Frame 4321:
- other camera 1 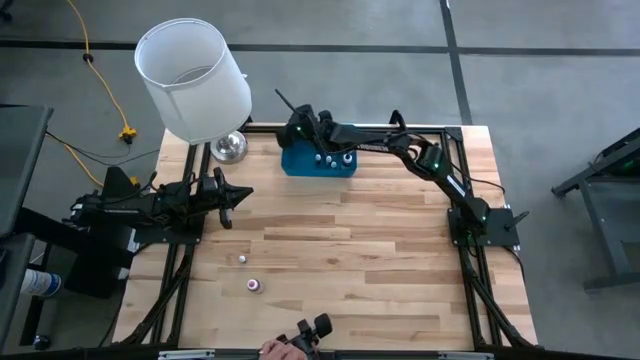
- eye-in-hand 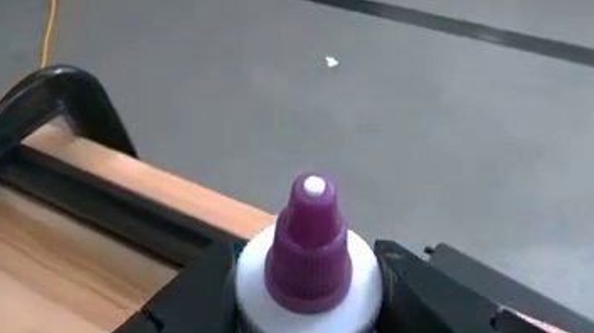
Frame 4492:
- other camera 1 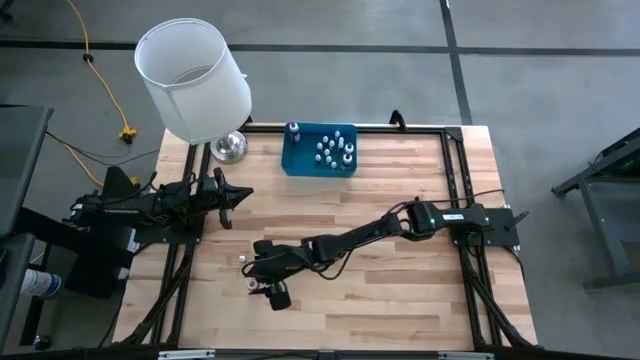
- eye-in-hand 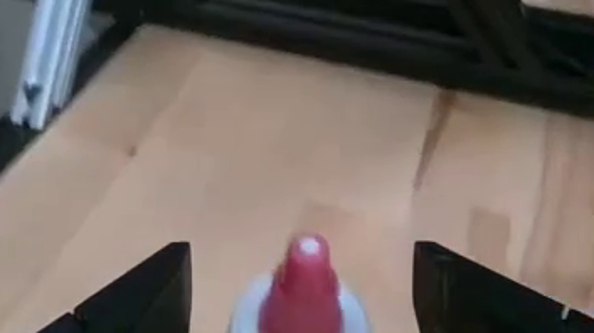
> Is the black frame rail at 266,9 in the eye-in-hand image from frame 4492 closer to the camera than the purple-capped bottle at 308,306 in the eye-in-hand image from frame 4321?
No
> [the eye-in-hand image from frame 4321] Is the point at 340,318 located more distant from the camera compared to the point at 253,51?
No
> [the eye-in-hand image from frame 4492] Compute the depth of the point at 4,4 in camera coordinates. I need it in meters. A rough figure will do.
~0.4 m
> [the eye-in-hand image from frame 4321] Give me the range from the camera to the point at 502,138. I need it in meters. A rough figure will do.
~1.4 m
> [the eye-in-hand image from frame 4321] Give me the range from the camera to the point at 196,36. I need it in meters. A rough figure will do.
~1.7 m
